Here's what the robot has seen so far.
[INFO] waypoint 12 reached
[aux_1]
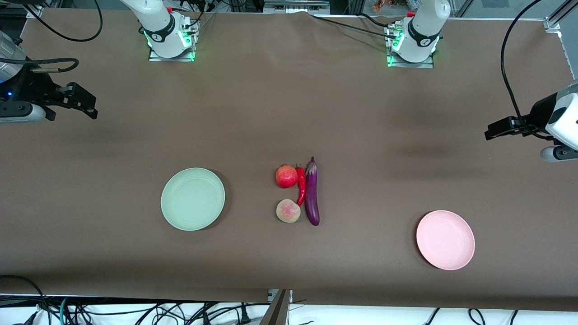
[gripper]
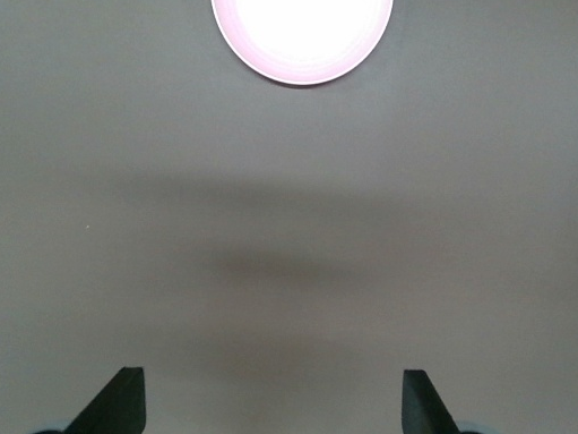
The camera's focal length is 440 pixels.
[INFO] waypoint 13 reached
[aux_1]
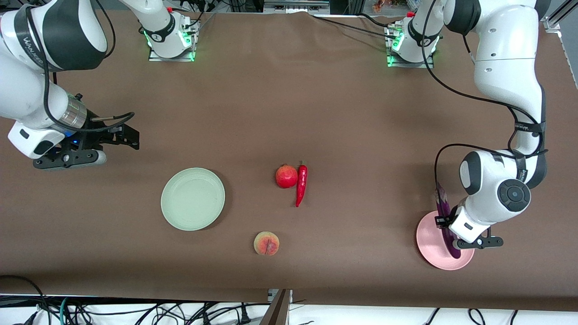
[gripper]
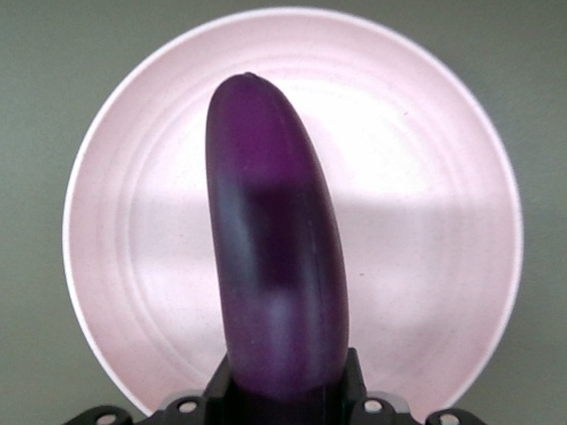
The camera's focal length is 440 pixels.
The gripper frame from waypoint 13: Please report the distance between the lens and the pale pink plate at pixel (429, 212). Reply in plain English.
It's 19.9 centimeters away.
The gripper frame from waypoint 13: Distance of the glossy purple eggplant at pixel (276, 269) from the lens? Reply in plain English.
Maybe 12.3 centimeters.
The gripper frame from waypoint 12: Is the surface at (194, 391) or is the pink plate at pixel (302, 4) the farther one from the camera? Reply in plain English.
The surface at (194, 391) sits farther back.
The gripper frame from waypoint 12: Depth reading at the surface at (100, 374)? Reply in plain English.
I'd say 60.3 centimeters.
